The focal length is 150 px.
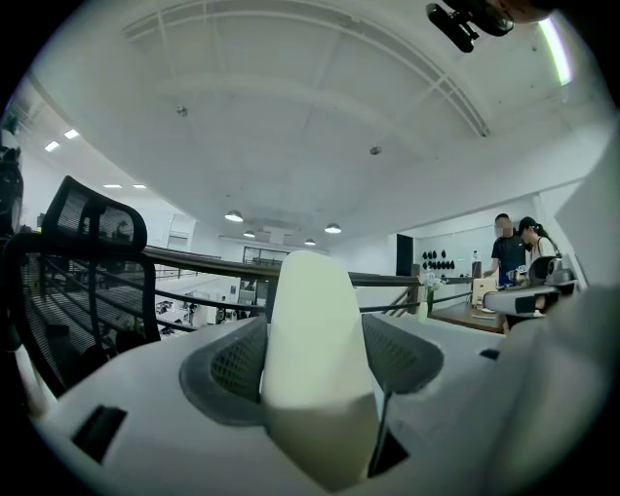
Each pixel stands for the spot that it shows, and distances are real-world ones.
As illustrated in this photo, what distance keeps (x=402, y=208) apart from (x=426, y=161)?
1.22m

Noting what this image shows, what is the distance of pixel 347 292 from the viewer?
0.10 meters

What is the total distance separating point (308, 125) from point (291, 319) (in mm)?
3076

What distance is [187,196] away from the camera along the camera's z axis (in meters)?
2.97

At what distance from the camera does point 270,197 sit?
437.6 centimetres

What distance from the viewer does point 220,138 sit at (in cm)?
229.3

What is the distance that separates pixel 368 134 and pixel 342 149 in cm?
61.7

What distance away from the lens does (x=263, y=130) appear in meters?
2.25

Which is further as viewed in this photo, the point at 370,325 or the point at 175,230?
the point at 175,230

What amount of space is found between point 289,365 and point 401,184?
4.12 m

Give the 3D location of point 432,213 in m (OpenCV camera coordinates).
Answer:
(2.495, -0.687, 2.439)

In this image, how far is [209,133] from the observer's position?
209.8 cm

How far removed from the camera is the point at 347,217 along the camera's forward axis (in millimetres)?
5246

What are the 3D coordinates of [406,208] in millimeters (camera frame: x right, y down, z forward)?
(2260, -936, 3028)

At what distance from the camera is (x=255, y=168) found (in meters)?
3.22

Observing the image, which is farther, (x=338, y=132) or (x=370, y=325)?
(x=338, y=132)

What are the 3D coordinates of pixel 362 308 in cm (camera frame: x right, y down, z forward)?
(34.8, 40.7, 91.7)

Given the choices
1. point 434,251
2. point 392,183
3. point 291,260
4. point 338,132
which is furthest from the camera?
point 434,251

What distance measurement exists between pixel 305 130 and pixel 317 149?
519 mm

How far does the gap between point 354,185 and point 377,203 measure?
861 millimetres

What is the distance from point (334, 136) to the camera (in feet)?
7.77

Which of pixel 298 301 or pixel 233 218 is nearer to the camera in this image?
pixel 298 301

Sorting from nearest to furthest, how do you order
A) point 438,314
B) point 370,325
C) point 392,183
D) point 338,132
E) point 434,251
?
point 370,325 → point 438,314 → point 338,132 → point 392,183 → point 434,251
